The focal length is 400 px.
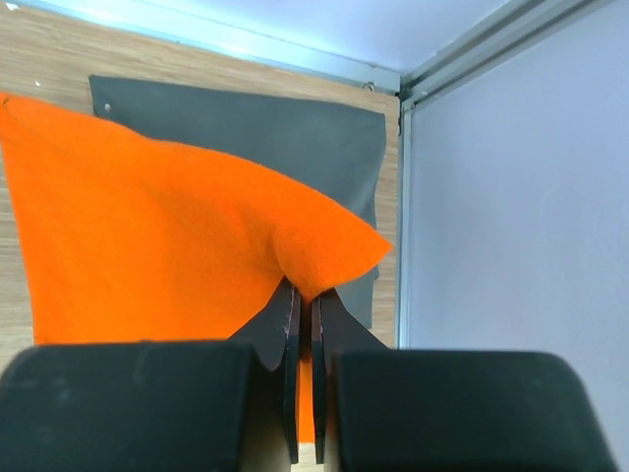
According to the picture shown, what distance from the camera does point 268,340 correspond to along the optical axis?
0.276 feet

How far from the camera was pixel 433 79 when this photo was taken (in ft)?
1.333

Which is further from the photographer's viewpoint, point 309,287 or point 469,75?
point 469,75

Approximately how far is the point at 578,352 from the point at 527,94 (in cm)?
20.1

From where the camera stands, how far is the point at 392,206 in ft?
1.307

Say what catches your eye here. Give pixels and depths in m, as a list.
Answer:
- dark grey t-shirt (293, 137): 0.327 m

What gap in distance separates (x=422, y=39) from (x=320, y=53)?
0.098m

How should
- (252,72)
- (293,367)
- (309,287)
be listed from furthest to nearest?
(252,72) > (309,287) > (293,367)

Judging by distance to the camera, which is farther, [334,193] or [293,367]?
[334,193]

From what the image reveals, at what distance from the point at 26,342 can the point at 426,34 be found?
409mm

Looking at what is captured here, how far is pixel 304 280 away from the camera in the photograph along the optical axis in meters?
0.123

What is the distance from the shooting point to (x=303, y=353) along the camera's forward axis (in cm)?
10.1

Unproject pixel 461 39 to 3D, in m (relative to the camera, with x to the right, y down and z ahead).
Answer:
(0.135, -0.181, 0.363)

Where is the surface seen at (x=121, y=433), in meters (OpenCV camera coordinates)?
(-0.015, 0.015, 0.030)

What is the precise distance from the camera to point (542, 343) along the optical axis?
0.946 ft

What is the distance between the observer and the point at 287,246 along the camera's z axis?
0.134 metres

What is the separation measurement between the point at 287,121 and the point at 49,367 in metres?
0.312

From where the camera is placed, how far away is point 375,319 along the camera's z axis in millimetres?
383
